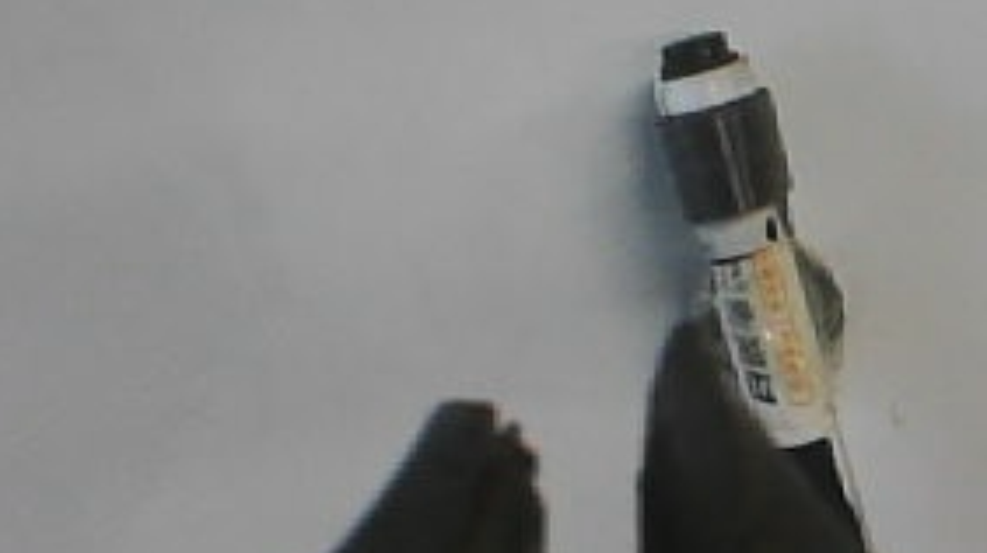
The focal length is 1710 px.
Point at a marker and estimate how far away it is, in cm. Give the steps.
Position in the image: (775, 295)
Edges: (687, 36), (847, 518)
Apparent size = sqrt((847 - 687)^2 + (518 - 36)^2) = 508 px
Physical size ≈ 9.9 cm
Distance from the camera = focal length * physical size / apparent size = 1710 * 9.9 / 508 = 33.3 cm
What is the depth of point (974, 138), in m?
0.343
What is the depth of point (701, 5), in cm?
33.9
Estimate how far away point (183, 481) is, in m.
0.359
